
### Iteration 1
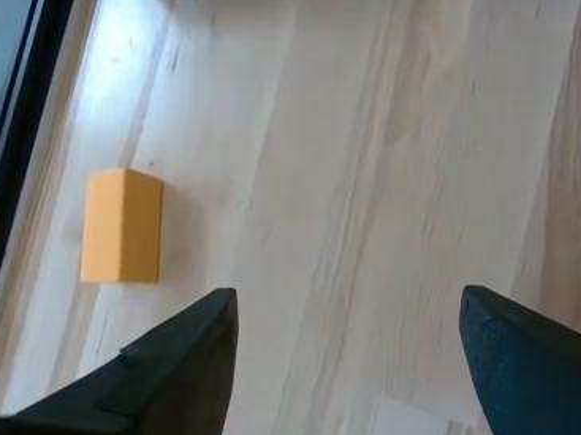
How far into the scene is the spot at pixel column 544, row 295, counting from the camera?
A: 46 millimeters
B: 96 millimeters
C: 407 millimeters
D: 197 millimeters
D: 197 millimeters

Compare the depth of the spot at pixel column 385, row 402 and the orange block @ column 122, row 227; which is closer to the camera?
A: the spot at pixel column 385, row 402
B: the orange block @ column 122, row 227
A: the spot at pixel column 385, row 402

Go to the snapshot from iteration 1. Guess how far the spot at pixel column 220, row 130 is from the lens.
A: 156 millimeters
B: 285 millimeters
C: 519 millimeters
B: 285 millimeters


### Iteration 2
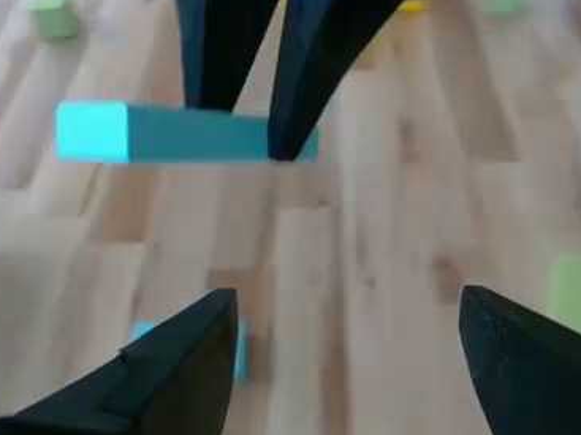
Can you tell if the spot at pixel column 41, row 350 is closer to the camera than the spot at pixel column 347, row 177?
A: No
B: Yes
B: Yes

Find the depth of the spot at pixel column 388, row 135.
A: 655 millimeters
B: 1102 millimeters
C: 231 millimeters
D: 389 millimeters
D: 389 millimeters

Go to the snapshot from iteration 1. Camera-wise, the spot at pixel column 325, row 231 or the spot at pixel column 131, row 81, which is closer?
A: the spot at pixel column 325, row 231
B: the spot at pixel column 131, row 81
A: the spot at pixel column 325, row 231

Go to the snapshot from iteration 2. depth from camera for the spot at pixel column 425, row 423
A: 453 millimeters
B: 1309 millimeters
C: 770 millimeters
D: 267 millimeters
D: 267 millimeters

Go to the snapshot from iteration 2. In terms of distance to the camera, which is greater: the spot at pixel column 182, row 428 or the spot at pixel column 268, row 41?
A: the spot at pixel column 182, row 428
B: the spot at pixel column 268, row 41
B: the spot at pixel column 268, row 41

